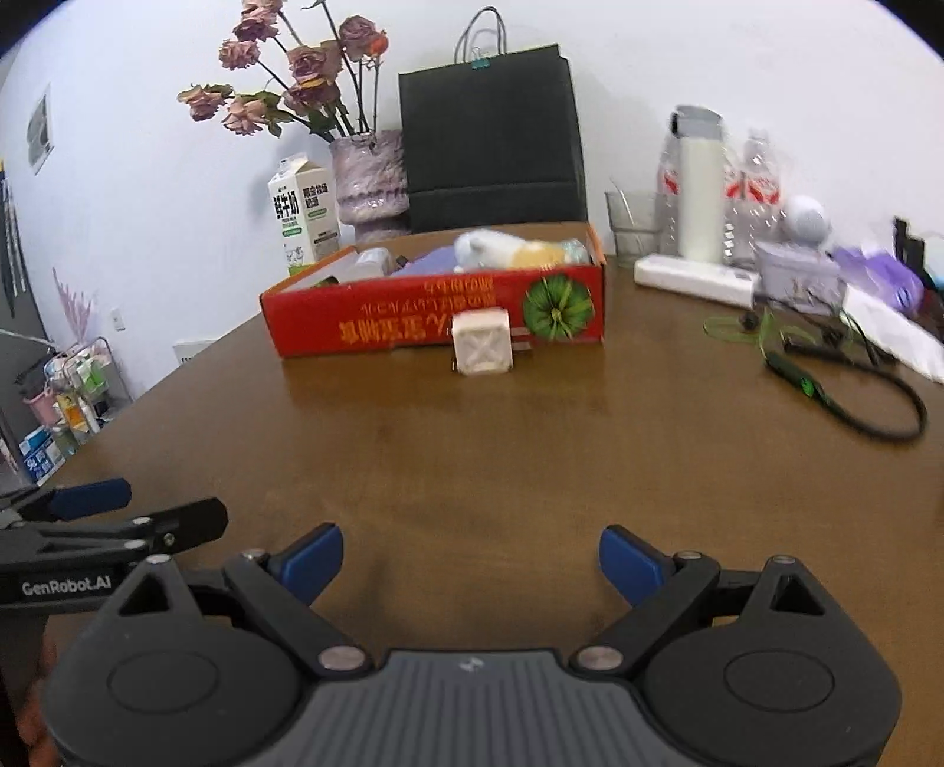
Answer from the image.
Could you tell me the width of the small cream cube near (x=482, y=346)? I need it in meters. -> About 0.04 meters.
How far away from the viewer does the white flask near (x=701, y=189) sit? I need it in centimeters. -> About 43 centimeters.
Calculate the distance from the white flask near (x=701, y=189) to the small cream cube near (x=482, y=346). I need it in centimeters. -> About 36 centimeters.
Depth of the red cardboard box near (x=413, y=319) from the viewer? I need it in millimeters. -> About 374 millimeters.
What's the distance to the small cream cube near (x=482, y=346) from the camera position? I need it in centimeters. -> About 33 centimeters.
